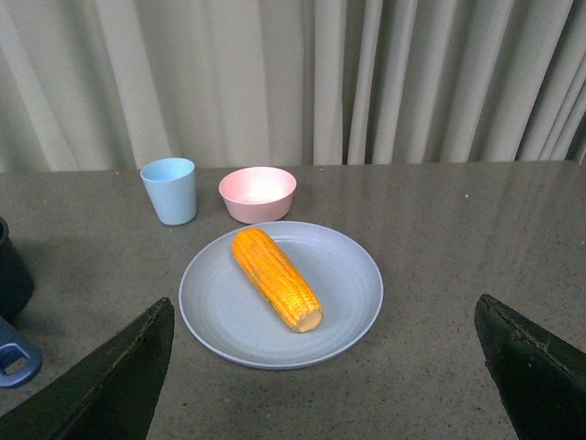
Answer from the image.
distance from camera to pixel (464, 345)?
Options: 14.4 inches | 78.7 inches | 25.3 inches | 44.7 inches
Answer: 14.4 inches
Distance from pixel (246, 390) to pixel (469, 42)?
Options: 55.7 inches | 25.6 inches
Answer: 25.6 inches
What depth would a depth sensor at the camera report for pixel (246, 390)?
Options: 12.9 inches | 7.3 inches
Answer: 12.9 inches
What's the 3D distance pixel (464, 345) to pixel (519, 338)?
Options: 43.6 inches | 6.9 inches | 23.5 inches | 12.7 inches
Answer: 12.7 inches
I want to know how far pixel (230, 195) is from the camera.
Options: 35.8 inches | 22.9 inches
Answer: 22.9 inches
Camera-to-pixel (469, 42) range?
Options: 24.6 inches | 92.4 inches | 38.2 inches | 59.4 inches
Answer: 24.6 inches
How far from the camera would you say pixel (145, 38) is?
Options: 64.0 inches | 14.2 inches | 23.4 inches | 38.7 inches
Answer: 23.4 inches
